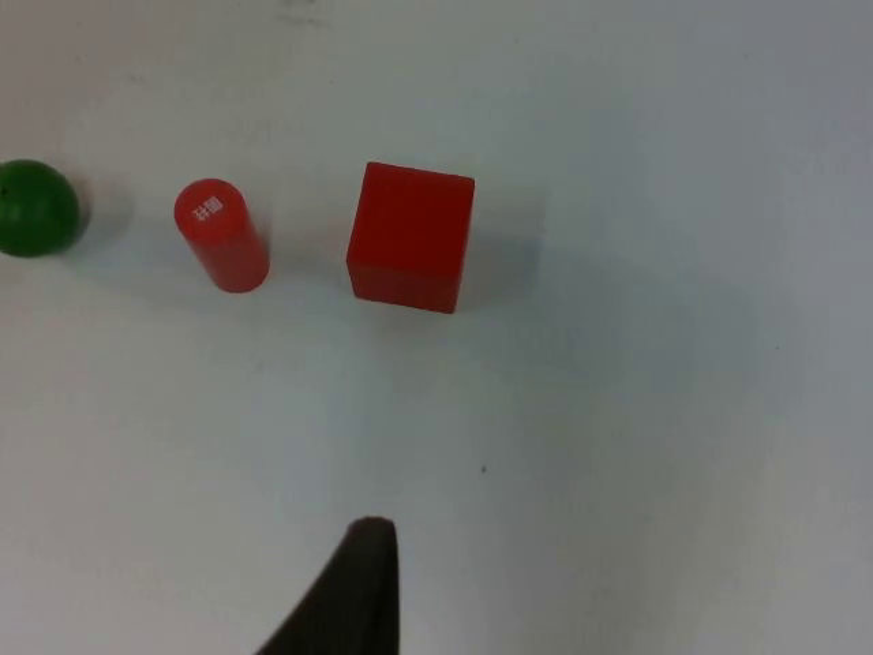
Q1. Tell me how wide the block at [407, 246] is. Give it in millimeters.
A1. Around 47 millimeters, I'd say.

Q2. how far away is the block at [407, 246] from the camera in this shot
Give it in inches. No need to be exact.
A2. The camera is 14 inches from the block at [407, 246].

